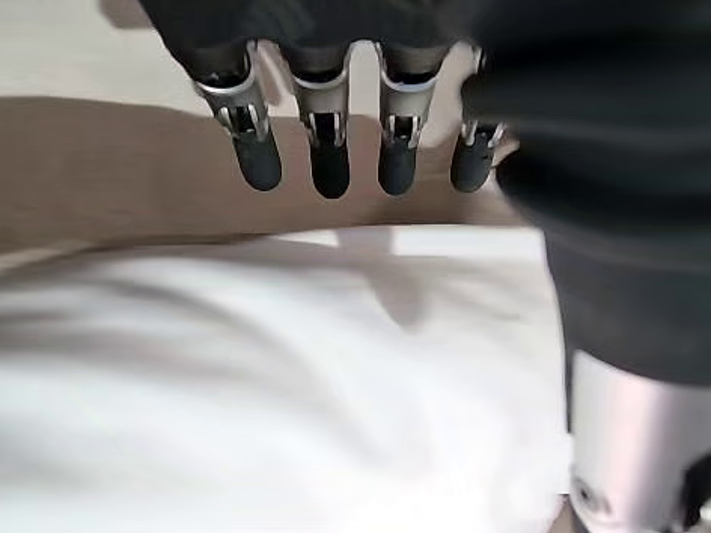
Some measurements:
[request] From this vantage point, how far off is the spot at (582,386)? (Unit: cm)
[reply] 10 centimetres
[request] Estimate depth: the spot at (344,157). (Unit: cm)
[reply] 17 centimetres
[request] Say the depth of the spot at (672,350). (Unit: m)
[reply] 0.08 metres
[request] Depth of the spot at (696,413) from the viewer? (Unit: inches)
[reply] 3 inches
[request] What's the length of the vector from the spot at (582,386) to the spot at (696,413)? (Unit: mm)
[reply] 19 millimetres
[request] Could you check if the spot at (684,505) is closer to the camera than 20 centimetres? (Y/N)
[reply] Y
